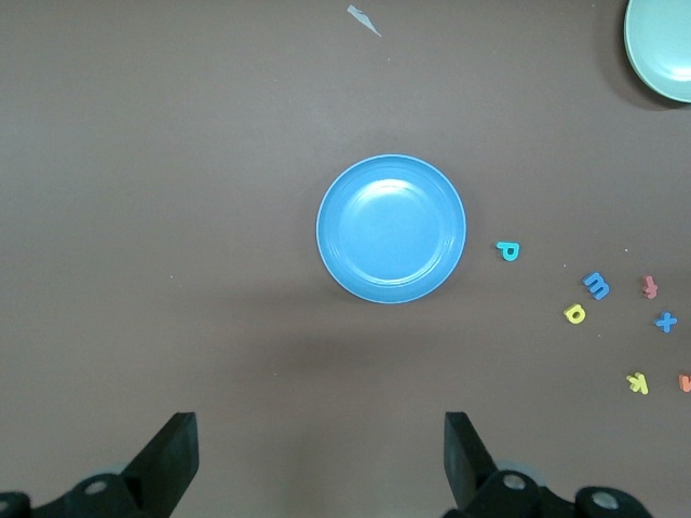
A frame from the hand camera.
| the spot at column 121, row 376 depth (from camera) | 61 centimeters |
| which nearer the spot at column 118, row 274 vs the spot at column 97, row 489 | the spot at column 97, row 489 |
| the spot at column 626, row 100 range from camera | 55 centimeters |
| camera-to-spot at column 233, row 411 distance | 62 centimeters |
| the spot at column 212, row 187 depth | 56 centimeters |
